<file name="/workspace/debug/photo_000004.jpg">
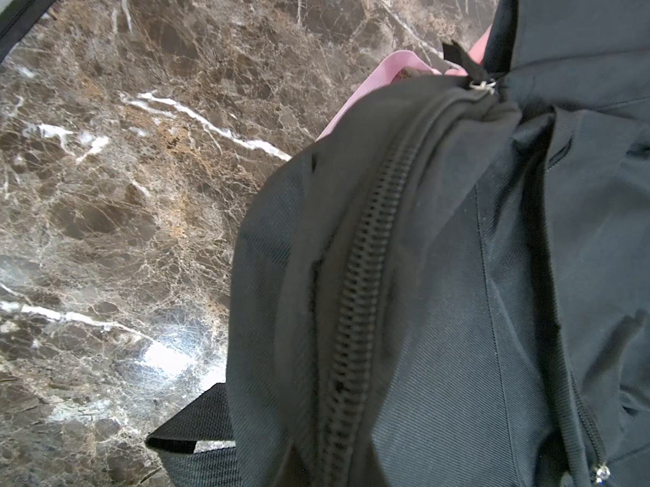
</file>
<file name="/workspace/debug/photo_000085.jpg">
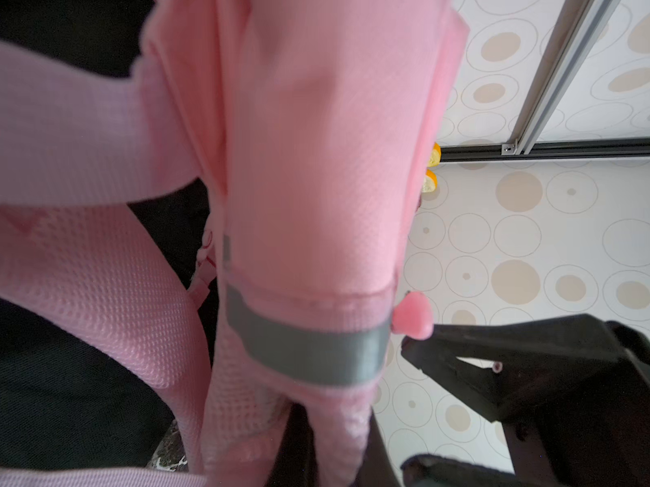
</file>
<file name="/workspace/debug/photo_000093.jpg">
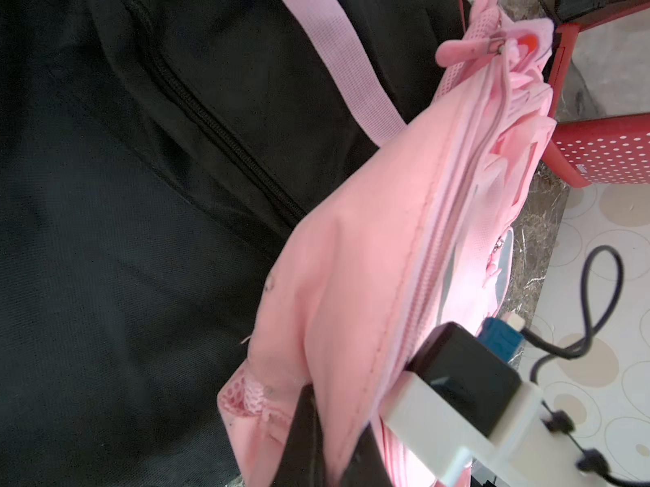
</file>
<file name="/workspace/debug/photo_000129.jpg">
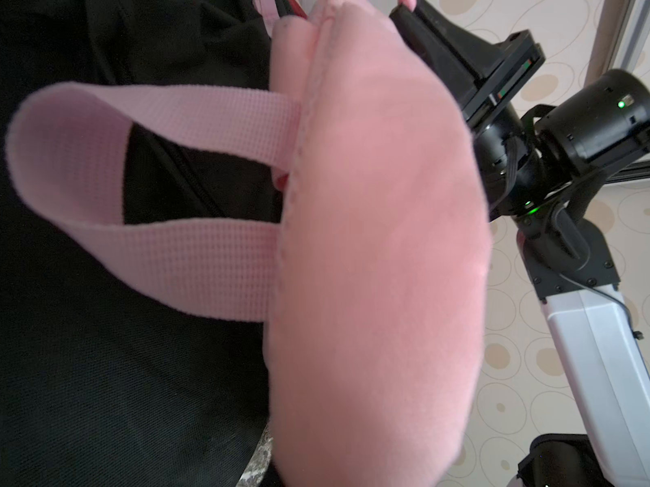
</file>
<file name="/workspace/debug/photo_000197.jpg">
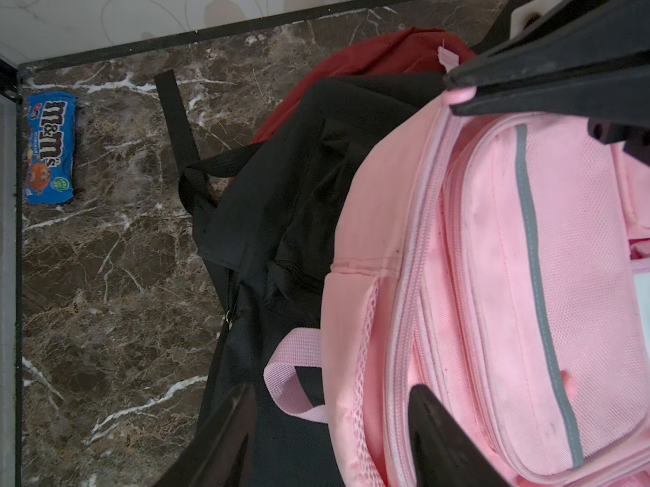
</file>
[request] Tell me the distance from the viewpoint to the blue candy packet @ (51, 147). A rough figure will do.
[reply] approx. 33cm
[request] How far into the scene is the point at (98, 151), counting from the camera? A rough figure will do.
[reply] approx. 35cm
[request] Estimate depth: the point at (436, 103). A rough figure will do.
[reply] approx. 13cm
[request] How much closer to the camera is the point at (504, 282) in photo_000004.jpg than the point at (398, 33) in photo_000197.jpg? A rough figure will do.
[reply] 16cm
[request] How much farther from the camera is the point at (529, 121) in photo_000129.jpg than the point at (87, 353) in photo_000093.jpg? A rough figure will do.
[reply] 9cm
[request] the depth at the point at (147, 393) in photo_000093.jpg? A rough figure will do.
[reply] approx. 16cm
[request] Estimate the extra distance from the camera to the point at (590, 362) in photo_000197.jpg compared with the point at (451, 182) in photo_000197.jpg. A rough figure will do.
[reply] approx. 3cm
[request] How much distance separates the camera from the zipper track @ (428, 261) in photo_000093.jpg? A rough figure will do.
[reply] approx. 8cm
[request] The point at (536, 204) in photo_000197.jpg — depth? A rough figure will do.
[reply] approx. 16cm
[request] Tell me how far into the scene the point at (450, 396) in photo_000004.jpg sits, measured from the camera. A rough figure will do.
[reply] approx. 13cm
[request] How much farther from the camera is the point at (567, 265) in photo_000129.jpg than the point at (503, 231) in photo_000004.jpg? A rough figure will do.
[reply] 8cm
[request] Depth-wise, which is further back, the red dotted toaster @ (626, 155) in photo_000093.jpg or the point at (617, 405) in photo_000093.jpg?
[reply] the point at (617, 405) in photo_000093.jpg
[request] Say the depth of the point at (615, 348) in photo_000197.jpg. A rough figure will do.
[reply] approx. 17cm
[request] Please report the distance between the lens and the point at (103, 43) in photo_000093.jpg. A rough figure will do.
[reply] approx. 12cm
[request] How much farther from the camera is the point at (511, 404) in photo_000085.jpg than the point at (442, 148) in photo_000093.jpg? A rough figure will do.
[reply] 5cm
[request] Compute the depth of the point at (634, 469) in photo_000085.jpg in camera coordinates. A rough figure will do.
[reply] approx. 9cm
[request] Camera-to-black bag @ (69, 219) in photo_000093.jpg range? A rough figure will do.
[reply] approx. 13cm
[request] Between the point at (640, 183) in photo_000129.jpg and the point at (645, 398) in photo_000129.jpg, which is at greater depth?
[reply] the point at (640, 183) in photo_000129.jpg
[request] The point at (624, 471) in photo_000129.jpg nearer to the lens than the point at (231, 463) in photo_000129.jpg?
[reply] no
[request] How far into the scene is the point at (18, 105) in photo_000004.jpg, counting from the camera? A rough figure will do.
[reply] approx. 20cm
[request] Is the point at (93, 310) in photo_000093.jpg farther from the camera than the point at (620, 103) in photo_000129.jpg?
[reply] no
